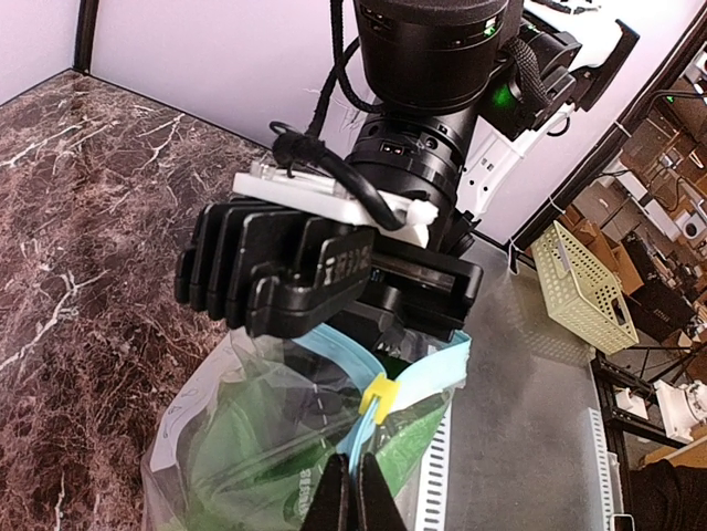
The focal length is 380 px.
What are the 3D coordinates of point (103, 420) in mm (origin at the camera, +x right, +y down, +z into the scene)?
(-213, 136, 270)

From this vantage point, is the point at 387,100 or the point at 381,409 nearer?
the point at 381,409

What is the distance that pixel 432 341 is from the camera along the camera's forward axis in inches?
6.74

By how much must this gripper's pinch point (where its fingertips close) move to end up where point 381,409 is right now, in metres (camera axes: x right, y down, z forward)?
(0.009, -0.012, 0.014)

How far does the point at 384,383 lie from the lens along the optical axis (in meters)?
0.11

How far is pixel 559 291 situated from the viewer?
0.63 metres

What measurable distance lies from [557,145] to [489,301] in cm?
31.1

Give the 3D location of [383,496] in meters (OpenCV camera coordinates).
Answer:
(0.008, 0.048, 0.069)

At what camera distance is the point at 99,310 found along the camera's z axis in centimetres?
33.1

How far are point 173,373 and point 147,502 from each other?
128 millimetres

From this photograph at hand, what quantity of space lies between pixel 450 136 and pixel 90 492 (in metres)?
0.36

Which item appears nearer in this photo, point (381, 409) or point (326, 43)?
point (381, 409)

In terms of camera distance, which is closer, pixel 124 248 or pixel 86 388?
pixel 86 388

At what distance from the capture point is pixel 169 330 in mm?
356

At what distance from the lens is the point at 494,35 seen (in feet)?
0.36

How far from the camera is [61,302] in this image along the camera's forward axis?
31.3 cm

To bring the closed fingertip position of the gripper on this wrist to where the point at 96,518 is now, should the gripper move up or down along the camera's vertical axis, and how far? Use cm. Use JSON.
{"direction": "down", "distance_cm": 15.0}

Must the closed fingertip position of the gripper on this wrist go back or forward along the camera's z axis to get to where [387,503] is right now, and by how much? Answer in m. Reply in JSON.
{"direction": "back", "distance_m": 0.026}

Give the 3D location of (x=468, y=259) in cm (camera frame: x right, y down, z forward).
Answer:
(22.9, -1.4, 67.1)

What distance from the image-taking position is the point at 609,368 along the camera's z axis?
24.87 inches

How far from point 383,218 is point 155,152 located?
529 mm

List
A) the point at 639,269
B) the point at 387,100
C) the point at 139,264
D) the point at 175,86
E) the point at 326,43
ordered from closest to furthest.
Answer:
the point at 387,100 < the point at 139,264 < the point at 326,43 < the point at 175,86 < the point at 639,269

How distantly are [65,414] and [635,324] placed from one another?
3949mm

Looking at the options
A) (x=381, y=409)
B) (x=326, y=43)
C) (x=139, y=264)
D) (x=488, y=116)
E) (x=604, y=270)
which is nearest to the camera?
(x=381, y=409)

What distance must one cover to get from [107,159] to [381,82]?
48.2 centimetres

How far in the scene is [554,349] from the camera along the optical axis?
61.8 cm

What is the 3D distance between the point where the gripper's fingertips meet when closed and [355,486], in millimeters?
14
